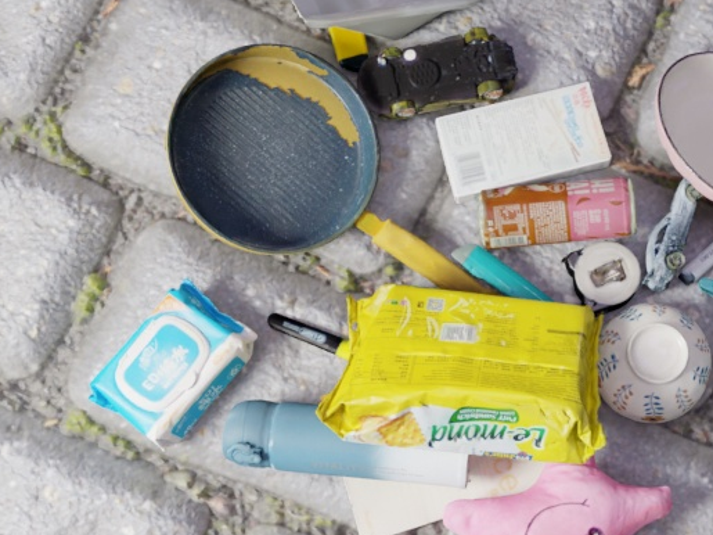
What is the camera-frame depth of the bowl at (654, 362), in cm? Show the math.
Opposite edges: (653, 302), (653, 423)
Actual size across the view: about 11.2 cm
Size in pixels = 423 - 302 = 121 px
Focal length: about 1270 px
Distance from the camera = focal length * actual size / size in pixels = 1270 * 11.2 / 121 = 117.6 cm
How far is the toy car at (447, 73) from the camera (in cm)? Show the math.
Opposite edges: (357, 88), (515, 56)
Actual size across the view: about 15.8 cm
Size in pixels = sqrt((515 - 357)^2 + (88 - 56)^2) = 161 px
Distance from the camera = focal length * actual size / size in pixels = 1270 * 15.8 / 161 = 124.6 cm
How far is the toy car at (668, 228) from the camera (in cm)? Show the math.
Opposite edges: (683, 180), (656, 291)
Actual size across the view: about 10.9 cm
Size in pixels = sqrt((683 - 656)^2 + (291 - 180)^2) = 114 px
Distance from the camera = focal length * actual size / size in pixels = 1270 * 10.9 / 114 = 121.4 cm
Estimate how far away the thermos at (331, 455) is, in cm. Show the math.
Opposite edges: (222, 429), (468, 457)
Actual size across the view: about 22.1 cm
Size in pixels = sqrt((468 - 222)^2 + (457 - 429)^2) = 248 px
Distance from the camera = focal length * actual size / size in pixels = 1270 * 22.1 / 248 = 113.2 cm
